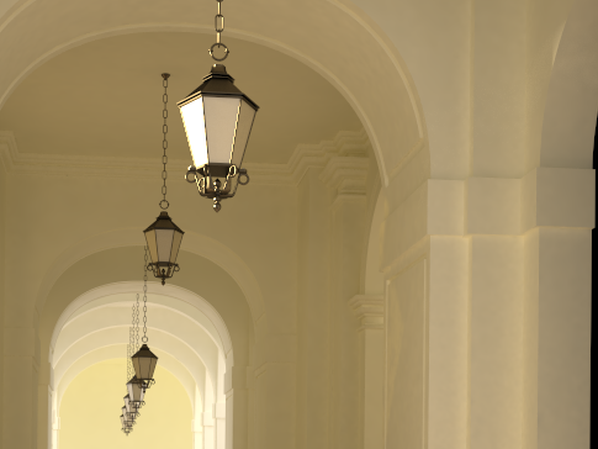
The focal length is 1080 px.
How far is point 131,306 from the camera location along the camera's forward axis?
2994 cm

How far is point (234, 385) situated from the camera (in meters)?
21.0

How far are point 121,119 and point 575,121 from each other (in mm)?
8084

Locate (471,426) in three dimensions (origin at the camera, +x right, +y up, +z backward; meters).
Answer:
(1.32, -1.51, -8.22)

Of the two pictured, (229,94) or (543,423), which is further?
(543,423)

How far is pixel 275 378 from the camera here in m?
16.7

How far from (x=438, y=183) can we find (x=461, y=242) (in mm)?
484

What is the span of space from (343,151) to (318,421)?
3.83 metres

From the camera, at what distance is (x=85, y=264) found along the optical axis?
21104mm

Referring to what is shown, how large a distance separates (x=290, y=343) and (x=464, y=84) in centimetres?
851

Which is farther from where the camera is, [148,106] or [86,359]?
[86,359]

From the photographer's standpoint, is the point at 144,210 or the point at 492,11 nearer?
the point at 492,11

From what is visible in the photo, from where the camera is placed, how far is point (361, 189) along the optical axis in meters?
15.7

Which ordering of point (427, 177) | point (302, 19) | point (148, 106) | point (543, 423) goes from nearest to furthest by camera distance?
1. point (543, 423)
2. point (427, 177)
3. point (302, 19)
4. point (148, 106)

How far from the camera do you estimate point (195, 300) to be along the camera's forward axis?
2196 centimetres

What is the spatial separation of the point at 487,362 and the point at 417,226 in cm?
124

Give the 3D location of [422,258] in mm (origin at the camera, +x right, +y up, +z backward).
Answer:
(981, -279, -8887)

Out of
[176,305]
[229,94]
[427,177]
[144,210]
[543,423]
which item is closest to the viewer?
[229,94]

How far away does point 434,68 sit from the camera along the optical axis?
8.92 m

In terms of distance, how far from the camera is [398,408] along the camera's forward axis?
9.12 metres

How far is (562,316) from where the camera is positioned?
8.22 meters

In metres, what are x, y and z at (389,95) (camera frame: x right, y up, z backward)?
(0.72, 1.01, -9.43)

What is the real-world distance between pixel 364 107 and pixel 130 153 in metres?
7.37
